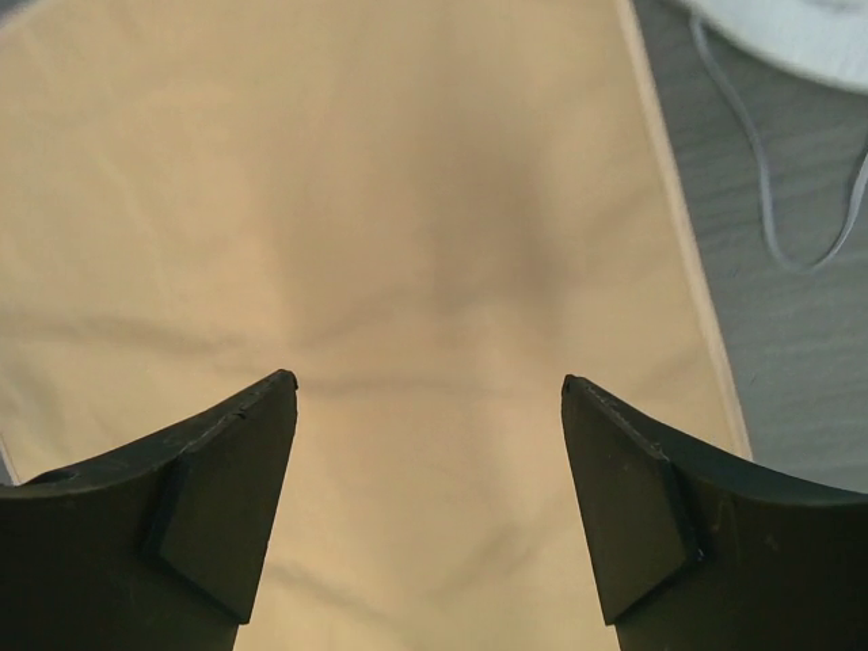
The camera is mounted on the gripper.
The horizontal offset in the image from the tool tip to the cloth located at x=411, y=204 is 1.1cm to the left.
The fingertips would draw level with the cloth located at x=411, y=204 after a forward move of 14.4cm.
